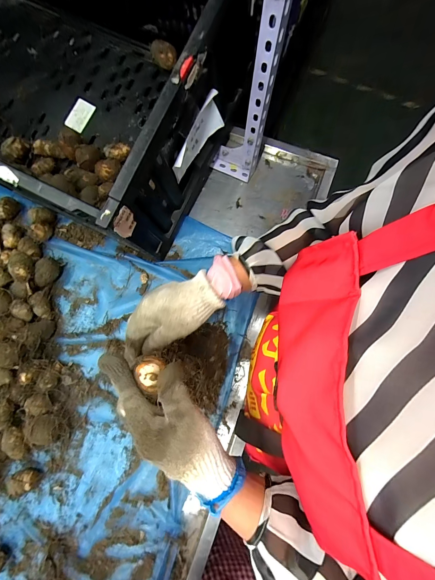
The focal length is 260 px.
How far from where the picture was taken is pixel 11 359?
0.409 meters

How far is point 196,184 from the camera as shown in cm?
49.1

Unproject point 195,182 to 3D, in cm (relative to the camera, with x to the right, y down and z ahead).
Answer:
(-4.1, -19.7, 48.5)

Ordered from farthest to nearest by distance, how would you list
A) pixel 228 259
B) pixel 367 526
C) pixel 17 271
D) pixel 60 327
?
pixel 60 327 > pixel 17 271 > pixel 228 259 > pixel 367 526

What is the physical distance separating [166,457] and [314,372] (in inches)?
6.40

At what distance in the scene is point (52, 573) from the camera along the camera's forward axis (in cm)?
39.6

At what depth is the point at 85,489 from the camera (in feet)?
1.402

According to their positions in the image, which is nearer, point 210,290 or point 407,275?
point 407,275

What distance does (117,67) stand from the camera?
20.38 inches

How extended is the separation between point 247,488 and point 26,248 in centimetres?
51.4

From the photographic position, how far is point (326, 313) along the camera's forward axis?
221 millimetres

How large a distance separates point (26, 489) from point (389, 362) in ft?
1.751

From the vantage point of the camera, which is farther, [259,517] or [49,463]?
[49,463]

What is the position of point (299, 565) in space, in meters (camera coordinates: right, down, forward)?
(0.075, 0.252, 0.241)

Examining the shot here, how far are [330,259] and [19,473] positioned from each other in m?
0.548

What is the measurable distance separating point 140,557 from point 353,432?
1.434 feet

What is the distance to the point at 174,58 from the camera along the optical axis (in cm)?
48.7

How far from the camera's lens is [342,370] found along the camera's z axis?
0.190 metres

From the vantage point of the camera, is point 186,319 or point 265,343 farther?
point 265,343

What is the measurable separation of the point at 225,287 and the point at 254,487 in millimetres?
218

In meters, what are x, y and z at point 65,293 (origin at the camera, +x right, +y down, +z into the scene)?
(-0.282, 0.007, 0.489)

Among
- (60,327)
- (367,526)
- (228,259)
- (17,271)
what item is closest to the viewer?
(367,526)

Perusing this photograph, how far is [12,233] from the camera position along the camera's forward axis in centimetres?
47.6
